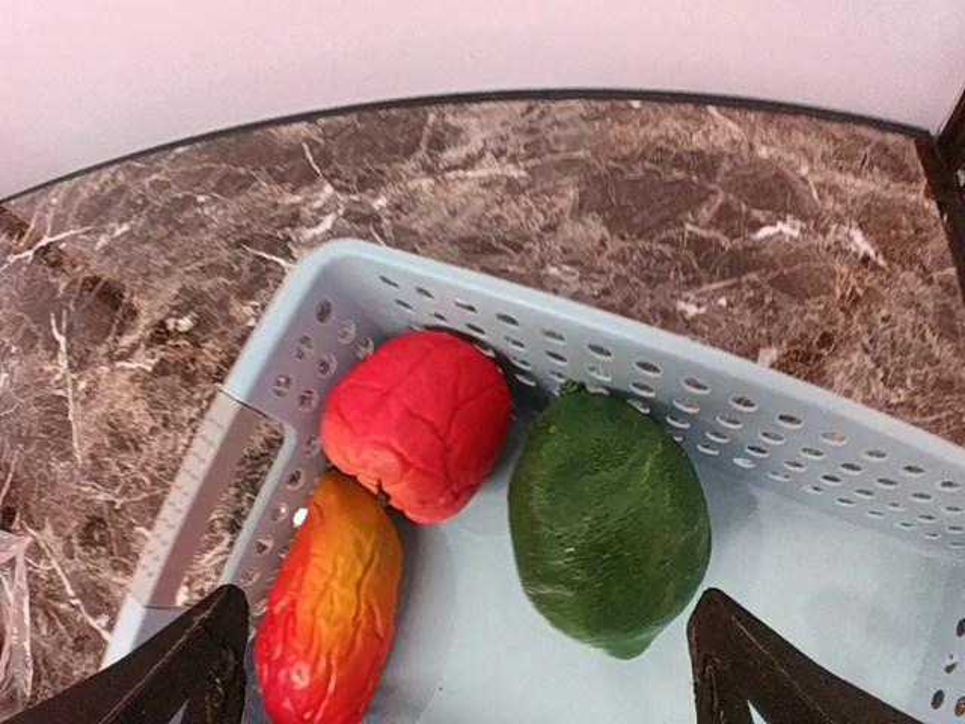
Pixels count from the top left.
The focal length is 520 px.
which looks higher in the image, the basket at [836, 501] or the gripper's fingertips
the basket at [836, 501]
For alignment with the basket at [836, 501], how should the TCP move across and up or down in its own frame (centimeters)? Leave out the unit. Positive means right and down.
+13.6, +2.5
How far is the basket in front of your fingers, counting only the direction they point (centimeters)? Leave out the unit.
5.5
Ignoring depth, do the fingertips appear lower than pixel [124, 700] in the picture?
no
